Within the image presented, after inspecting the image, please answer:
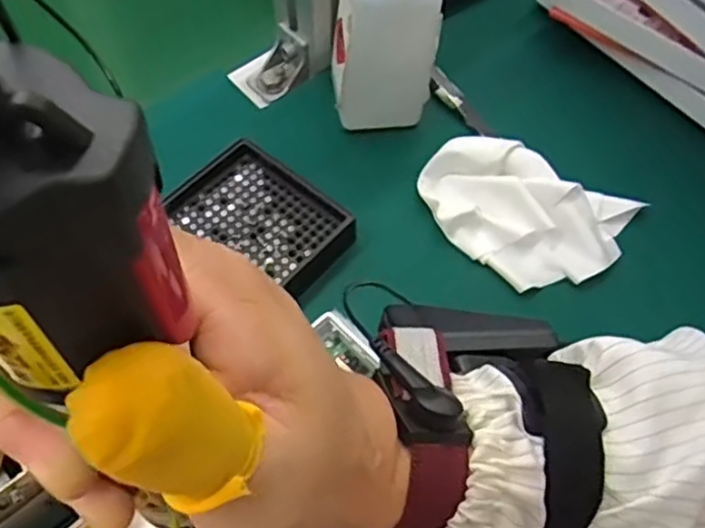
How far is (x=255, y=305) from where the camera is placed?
16.1cm

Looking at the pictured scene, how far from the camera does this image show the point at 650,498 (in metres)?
0.217

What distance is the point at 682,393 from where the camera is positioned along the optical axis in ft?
0.765

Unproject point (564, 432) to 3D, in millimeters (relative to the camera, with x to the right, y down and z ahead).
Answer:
(68, 54, 220)

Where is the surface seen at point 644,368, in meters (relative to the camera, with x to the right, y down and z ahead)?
(0.103, 0.037, 0.240)

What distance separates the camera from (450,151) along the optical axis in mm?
412

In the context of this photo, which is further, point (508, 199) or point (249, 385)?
point (508, 199)

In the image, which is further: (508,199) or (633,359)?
(508,199)

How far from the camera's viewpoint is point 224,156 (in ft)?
1.352

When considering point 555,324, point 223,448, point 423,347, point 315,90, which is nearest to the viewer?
point 223,448

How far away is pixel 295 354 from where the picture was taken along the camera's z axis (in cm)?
16.1

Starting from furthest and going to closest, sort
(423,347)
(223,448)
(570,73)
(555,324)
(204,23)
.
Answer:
(204,23), (570,73), (555,324), (423,347), (223,448)

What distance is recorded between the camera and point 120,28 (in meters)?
0.877

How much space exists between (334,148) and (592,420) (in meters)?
0.270

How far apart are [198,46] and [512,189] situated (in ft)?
2.121

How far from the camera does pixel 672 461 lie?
0.227 m

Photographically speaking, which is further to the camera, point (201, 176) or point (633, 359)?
point (201, 176)

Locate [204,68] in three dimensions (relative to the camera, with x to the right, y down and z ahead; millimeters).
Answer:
(-203, -269, 937)

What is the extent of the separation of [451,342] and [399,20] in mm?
190

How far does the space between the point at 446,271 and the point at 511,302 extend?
0.134ft

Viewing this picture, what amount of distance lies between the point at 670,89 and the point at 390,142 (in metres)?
0.189

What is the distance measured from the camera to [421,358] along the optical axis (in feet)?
0.749

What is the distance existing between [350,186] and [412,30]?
0.342 ft
